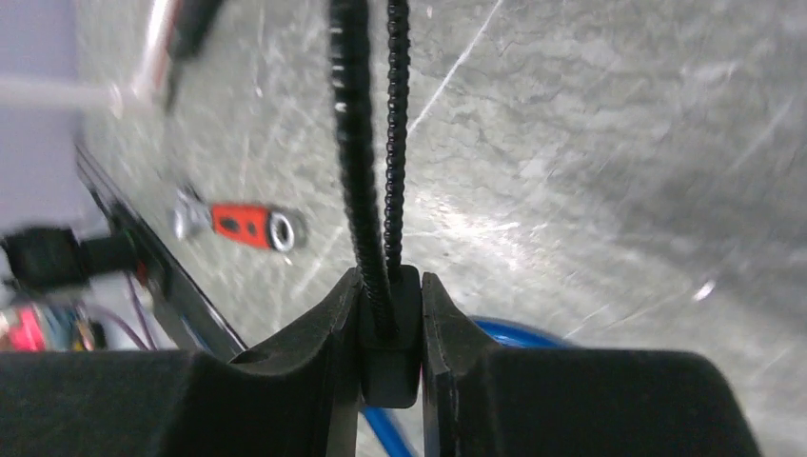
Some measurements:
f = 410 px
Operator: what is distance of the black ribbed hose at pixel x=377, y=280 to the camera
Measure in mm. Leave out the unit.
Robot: 93
